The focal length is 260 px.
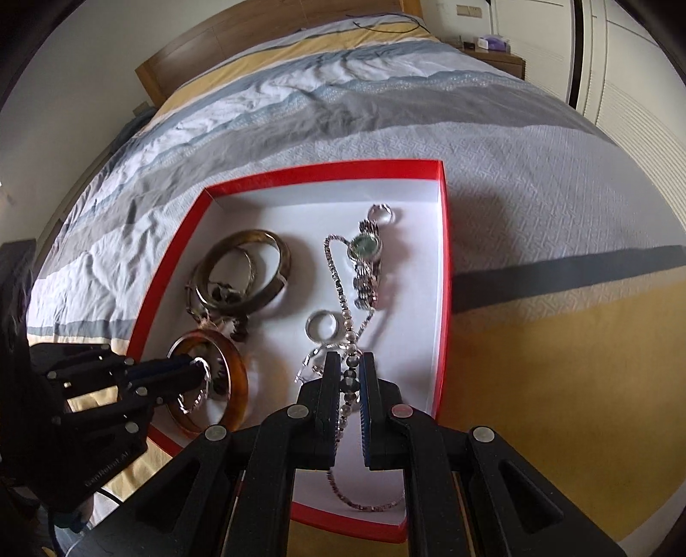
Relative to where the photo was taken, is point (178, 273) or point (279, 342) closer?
point (279, 342)

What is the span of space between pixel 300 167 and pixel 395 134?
11.3 cm

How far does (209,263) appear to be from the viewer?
0.608 ft

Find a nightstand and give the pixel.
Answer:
(497, 58)

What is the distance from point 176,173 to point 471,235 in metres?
0.437

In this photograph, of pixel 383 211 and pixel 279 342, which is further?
pixel 383 211

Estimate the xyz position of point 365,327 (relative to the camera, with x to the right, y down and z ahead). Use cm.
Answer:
(0.9, 2.0, 14.8)

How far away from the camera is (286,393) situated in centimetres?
14.0

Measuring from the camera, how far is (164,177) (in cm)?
35.1

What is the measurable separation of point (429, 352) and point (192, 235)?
206 millimetres

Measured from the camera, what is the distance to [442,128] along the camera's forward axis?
217mm

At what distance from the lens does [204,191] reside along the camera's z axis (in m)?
0.203

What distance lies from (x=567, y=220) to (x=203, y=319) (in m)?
0.273

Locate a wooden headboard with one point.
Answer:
(246, 25)

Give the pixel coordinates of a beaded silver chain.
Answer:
[336,274]

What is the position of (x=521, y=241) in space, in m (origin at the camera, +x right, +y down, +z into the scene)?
(0.109, -0.032, 0.141)

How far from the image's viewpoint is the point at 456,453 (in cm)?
6.2

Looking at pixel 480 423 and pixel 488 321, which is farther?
pixel 488 321

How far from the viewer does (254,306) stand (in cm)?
16.2

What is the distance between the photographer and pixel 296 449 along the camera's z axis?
6.4 centimetres
